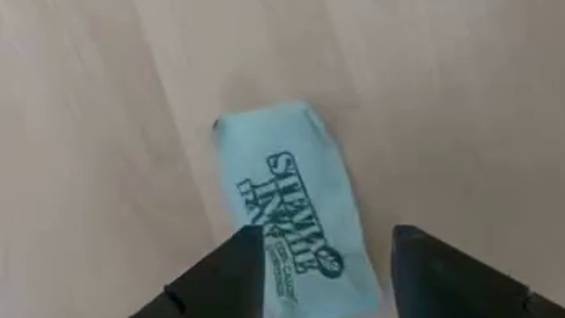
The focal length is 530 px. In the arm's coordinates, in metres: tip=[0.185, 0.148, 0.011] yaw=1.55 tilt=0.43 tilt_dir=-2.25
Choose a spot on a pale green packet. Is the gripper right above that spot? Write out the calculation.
Pale green packet: at (300, 222)
Where the gripper would land: (348, 224)
Error right in the picture ≈ -0.012 m
Error up in the picture ≈ 0.000 m
Picture right, in the arm's axes = (cos(yaw), sin(yaw)) = (cos(1.55), sin(1.55)) = (0.021, 1.000)
Picture up, in the arm's axes = (-sin(yaw), cos(yaw)) = (-1.000, 0.021)
Move = error right × picture right + error up × picture up = -0.012 × (0.021, 1.000) + 0.000 × (-1.000, 0.021) = (0.000, -0.012) m
Goal = tip + move = (0.185, 0.148) + (0.000, -0.012) = (0.185, 0.136) m
Length of the move = √(0.000² + (-0.012)²) = 0.012 m
Lined up (within 0.02 m)? 0.012 < 0.02, so yes
